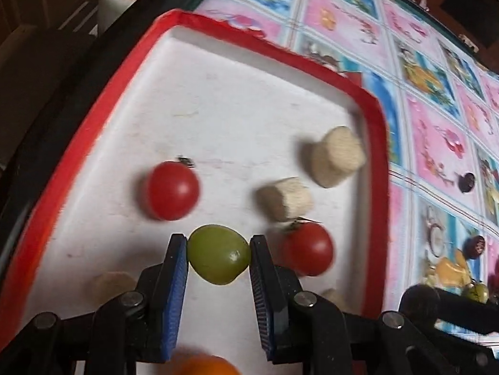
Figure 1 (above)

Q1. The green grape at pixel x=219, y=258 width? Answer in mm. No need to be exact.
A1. Probably around 26 millimetres.

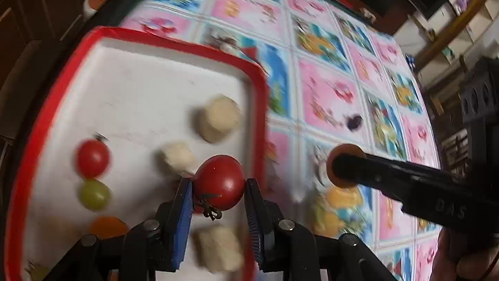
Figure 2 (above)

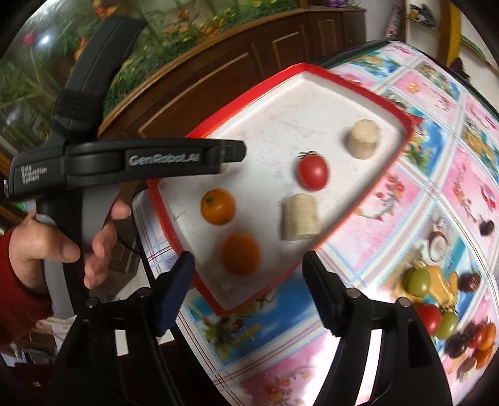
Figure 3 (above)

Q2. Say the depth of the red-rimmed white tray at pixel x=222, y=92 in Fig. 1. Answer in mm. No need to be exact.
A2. Estimated at 220 millimetres.

